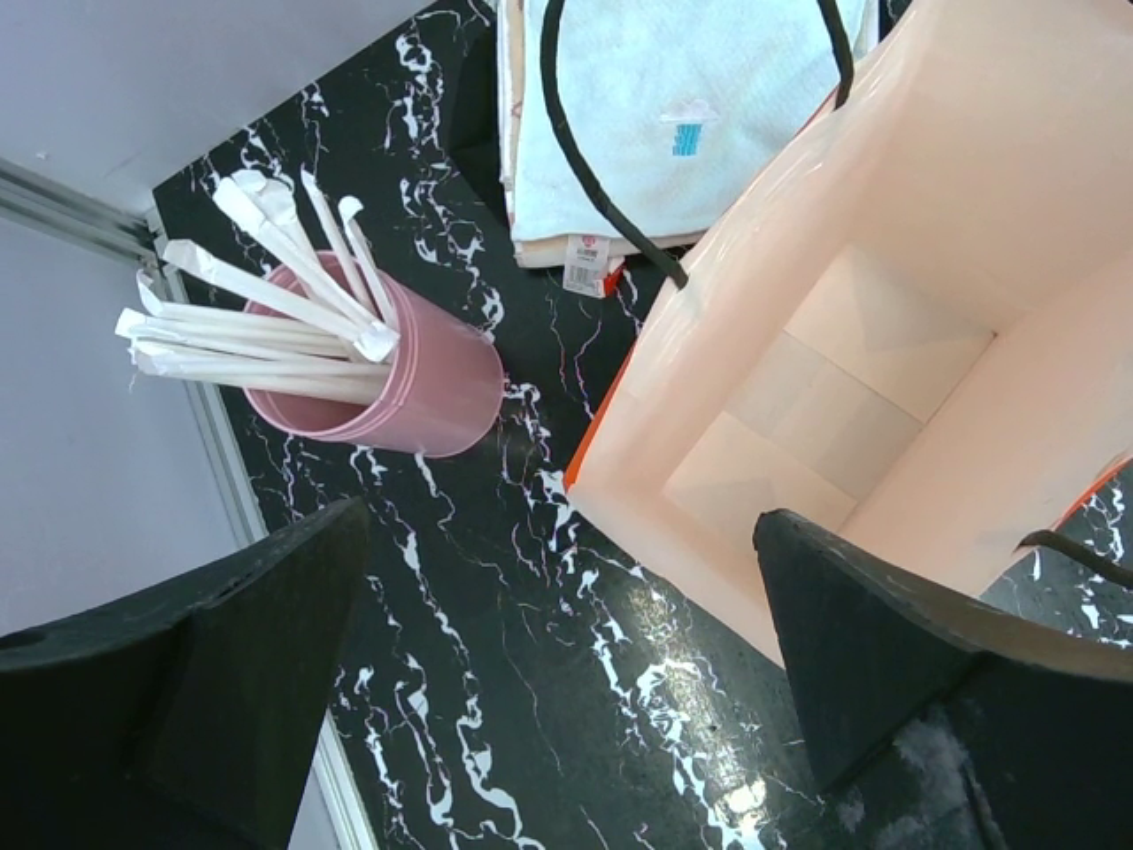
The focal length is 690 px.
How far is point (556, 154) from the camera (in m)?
0.482
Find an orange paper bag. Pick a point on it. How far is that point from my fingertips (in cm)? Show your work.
Where the fingertips would meet: at (560, 521), depth ≈ 14.9 cm
Orange paper bag: at (850, 355), depth ≈ 45.1 cm
Forward = object depth - fingertip depth = 45.1 - 14.9 = 30.2 cm
Right of the fingertips ≈ 18.7 cm
Down from the fingertips ≈ -6.9 cm
Straight-line distance = √(forward² + right² + down²) = √(30.2² + 18.7² + (-6.9)²) = 36.2 cm
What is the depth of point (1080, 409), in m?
0.199
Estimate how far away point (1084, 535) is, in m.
0.408
